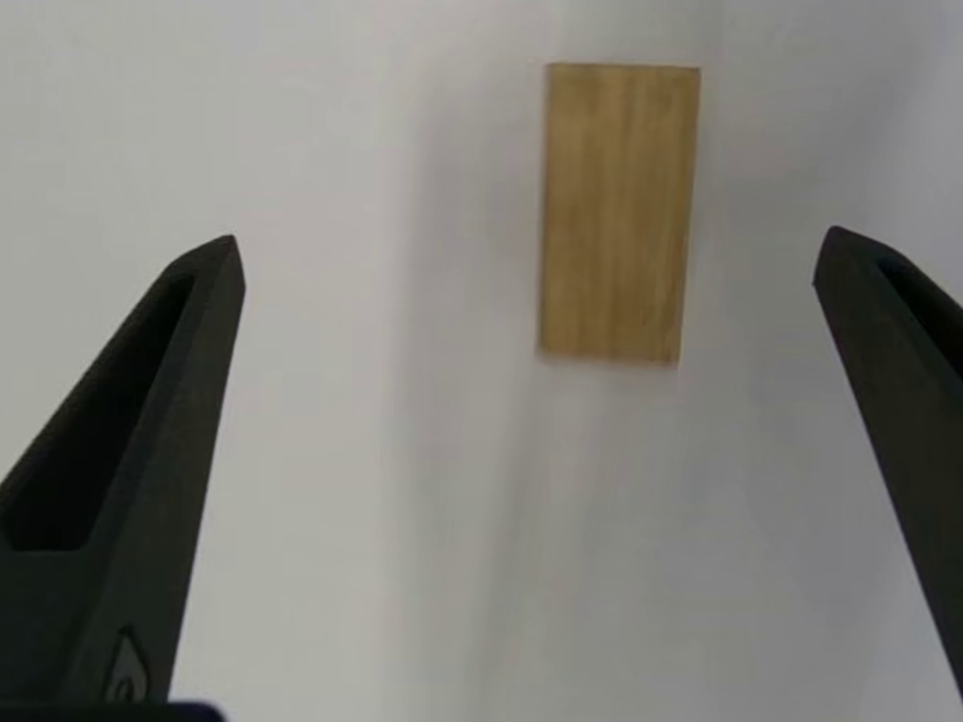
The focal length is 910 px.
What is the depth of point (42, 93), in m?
0.219
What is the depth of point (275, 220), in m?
0.219
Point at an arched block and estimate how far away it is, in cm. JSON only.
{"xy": [621, 212], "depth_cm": 17.5}
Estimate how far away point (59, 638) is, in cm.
6.9
